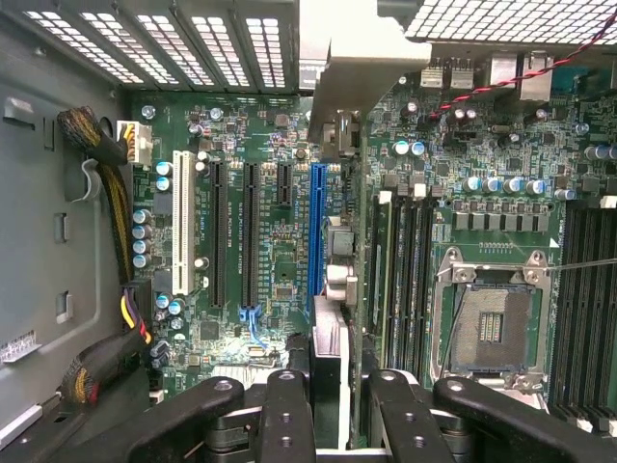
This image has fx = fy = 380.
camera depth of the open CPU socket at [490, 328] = 246 mm
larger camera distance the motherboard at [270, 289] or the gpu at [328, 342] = the motherboard
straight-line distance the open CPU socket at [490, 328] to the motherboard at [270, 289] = 145 mm
